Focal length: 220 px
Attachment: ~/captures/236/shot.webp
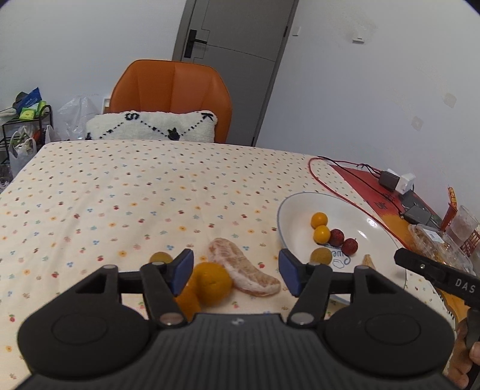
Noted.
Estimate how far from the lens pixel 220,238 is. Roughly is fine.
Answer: Approx. 10 inches.
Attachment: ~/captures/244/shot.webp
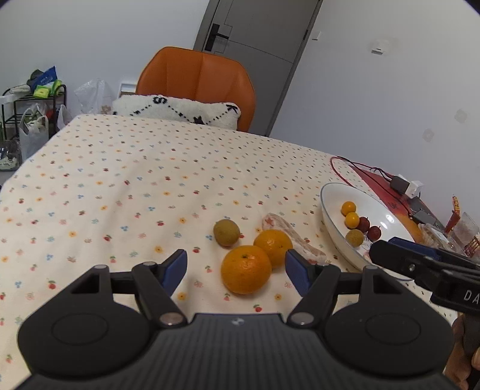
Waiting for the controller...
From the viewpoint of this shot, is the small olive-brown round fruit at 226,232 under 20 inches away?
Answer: Yes.
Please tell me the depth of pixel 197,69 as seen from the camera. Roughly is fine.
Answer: Approx. 31 inches.
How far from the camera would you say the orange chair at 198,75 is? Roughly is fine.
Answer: Approx. 31 inches.
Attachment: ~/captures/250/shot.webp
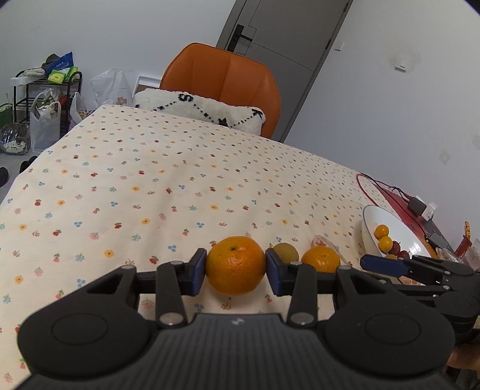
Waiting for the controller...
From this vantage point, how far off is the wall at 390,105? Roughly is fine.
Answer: Approx. 38 inches.
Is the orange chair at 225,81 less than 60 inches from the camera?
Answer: Yes.
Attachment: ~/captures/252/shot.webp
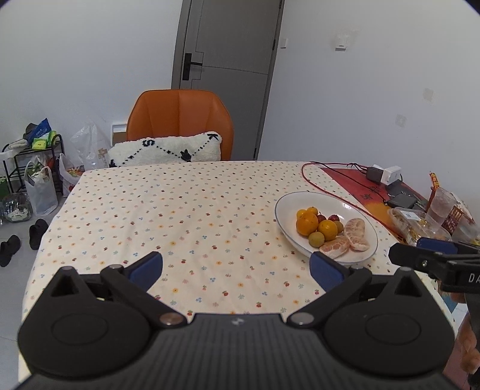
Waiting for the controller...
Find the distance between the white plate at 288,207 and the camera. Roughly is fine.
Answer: Approx. 17 inches.
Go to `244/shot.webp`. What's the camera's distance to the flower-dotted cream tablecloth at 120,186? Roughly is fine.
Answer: Approx. 9 inches.
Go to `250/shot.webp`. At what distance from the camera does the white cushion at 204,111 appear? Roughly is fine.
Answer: Approx. 27 inches.
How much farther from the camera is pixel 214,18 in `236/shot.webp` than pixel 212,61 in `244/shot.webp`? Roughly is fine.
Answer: 19 inches.
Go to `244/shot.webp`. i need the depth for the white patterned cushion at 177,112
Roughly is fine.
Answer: Approx. 27 inches.
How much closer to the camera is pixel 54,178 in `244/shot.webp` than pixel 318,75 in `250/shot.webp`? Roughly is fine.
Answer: 56 inches.
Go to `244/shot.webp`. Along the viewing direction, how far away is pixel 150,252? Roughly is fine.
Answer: Approx. 7 inches.
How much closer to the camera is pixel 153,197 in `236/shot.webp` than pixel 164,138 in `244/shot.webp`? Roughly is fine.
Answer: 3 inches.
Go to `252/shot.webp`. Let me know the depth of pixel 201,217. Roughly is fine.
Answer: Approx. 16 inches.
